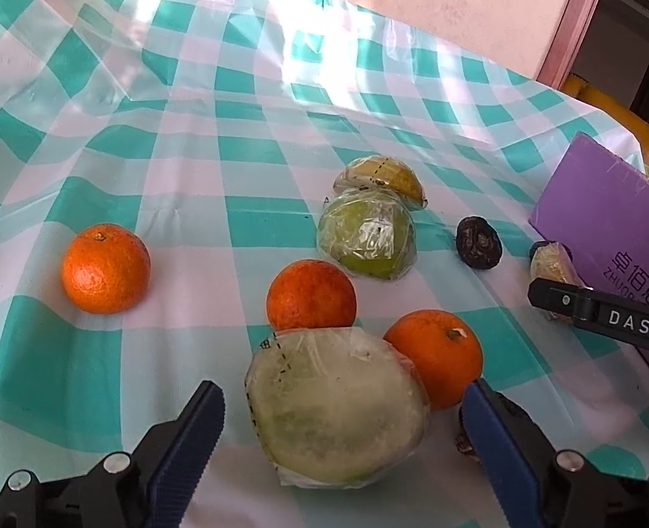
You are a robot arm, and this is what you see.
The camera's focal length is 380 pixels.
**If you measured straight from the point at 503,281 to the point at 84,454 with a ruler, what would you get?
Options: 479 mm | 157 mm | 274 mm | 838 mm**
274 mm

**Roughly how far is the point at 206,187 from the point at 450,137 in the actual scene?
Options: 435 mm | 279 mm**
435 mm

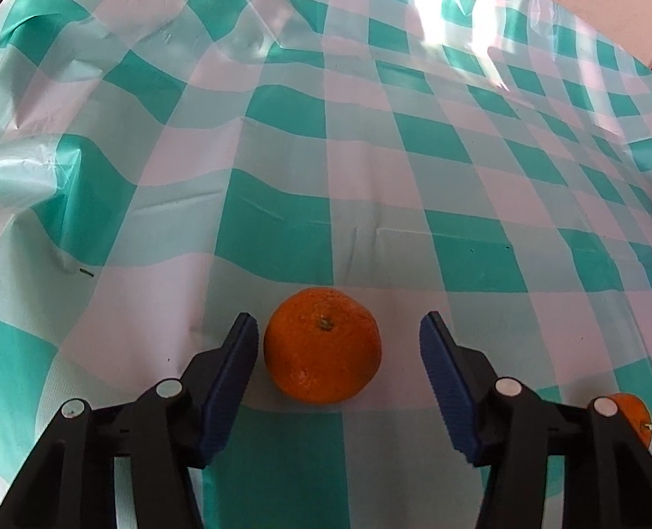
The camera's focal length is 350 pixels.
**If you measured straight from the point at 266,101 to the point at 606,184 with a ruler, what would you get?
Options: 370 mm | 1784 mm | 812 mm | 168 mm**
370 mm

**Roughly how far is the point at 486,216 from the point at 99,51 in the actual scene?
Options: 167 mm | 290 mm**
290 mm

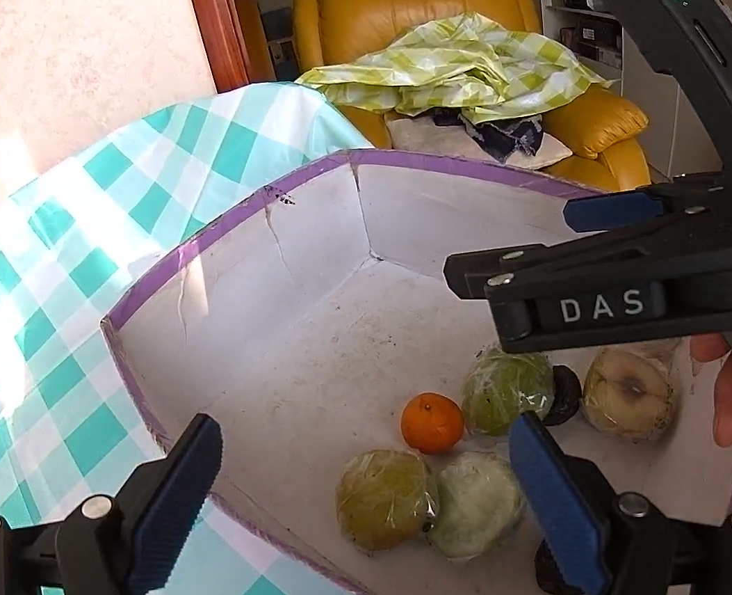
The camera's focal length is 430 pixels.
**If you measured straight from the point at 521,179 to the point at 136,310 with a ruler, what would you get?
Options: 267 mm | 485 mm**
267 mm

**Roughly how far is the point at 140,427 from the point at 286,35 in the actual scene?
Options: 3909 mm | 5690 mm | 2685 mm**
3909 mm

